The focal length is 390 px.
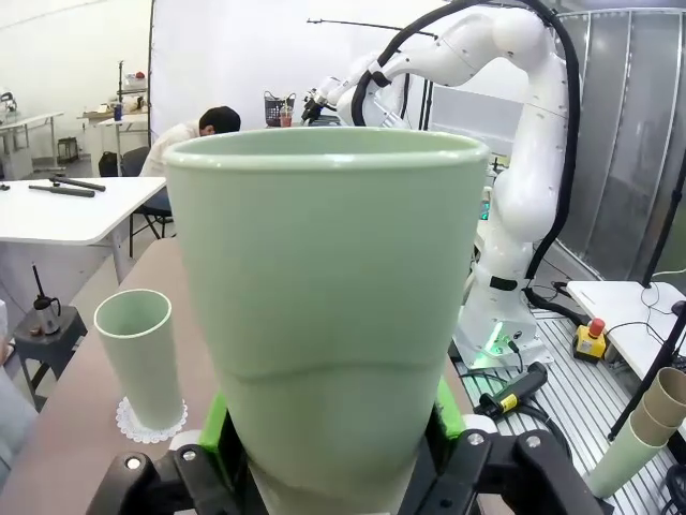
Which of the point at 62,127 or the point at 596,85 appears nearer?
the point at 596,85

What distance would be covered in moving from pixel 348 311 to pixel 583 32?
3939 mm

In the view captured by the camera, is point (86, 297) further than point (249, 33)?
No

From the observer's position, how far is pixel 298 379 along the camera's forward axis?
79mm

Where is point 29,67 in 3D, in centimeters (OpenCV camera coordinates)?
(-392.5, -254.2, 337.4)

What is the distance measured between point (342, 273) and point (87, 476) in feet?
1.482

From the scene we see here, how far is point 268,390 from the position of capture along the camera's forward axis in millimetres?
82

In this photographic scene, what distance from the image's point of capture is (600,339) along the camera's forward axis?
782 millimetres

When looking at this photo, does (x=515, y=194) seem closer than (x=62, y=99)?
Yes

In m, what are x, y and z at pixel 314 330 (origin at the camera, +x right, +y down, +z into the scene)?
(-0.004, 0.012, 0.072)

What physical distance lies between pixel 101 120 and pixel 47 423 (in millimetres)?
3966

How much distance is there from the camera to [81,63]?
3484 millimetres

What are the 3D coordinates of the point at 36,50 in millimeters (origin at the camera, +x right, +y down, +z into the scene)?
(-3777, -2711, 3299)

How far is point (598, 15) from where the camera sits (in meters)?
2.303

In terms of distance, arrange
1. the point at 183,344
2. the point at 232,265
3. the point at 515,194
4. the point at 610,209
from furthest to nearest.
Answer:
the point at 610,209 → the point at 515,194 → the point at 183,344 → the point at 232,265

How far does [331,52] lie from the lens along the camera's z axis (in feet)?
8.549

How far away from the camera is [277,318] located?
0.234 ft

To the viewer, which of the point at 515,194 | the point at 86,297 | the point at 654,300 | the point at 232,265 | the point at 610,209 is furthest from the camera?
the point at 610,209

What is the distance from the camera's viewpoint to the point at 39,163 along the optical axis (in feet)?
13.005

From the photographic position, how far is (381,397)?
0.084m

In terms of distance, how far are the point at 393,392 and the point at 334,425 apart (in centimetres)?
1.6

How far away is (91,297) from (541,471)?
2.442 m

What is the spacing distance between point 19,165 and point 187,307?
5016mm
